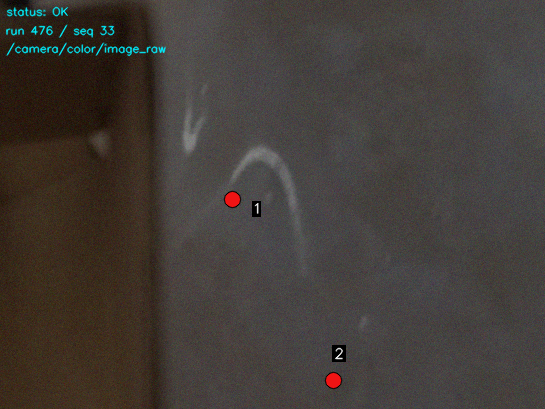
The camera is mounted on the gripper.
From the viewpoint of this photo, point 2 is 31.6 cm away.
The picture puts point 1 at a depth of 32.4 cm.
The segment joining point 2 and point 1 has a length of 6.2 cm.
